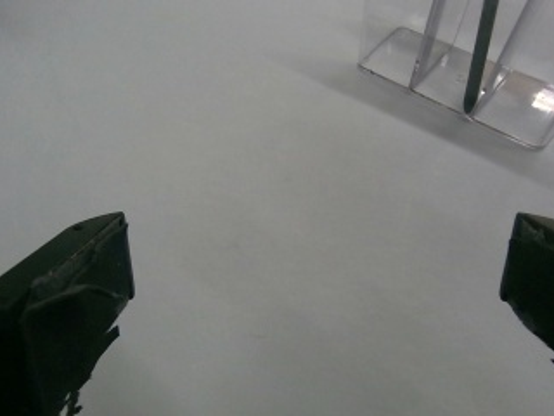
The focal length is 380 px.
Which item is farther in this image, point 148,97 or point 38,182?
point 148,97

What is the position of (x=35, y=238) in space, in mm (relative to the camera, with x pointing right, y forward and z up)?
(-134, 209, -17)

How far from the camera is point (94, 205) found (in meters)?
0.217

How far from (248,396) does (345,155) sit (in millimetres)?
138

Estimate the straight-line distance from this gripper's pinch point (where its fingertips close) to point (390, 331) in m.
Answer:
0.085

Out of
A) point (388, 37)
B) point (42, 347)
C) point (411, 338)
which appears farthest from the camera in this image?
point (388, 37)

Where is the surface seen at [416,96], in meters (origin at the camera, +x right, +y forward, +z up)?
(0.089, 0.240, 0.072)

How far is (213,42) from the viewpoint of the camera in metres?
0.287

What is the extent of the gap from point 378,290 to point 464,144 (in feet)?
0.349

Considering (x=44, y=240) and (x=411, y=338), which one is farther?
(x=44, y=240)

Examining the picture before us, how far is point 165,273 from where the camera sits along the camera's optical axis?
192 millimetres

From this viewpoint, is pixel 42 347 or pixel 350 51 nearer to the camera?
pixel 42 347

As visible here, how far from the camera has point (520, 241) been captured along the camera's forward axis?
82mm

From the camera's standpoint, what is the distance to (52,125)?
0.254 meters

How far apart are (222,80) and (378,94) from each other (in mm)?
107

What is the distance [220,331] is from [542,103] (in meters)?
0.198

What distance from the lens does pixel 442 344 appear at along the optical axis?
0.537ft

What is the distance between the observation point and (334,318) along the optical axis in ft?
0.570

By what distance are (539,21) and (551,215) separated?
0.308ft

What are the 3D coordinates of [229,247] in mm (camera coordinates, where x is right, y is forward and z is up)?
(-25, 197, -20)

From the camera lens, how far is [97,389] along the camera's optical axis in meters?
0.166

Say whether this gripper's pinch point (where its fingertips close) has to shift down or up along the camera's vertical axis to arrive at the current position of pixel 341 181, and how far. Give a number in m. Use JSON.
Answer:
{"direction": "up", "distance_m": 0.022}

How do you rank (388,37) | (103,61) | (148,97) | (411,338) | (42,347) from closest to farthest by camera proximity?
(42,347) → (411,338) → (388,37) → (148,97) → (103,61)

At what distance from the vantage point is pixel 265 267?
7.45 inches

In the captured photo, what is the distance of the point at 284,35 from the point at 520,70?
0.165 metres

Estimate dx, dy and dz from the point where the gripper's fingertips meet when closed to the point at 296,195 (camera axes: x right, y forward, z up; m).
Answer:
(0.001, 0.098, 0.014)

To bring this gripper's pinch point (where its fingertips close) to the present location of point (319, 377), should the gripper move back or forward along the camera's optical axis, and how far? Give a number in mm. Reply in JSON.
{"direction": "forward", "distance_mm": 49}
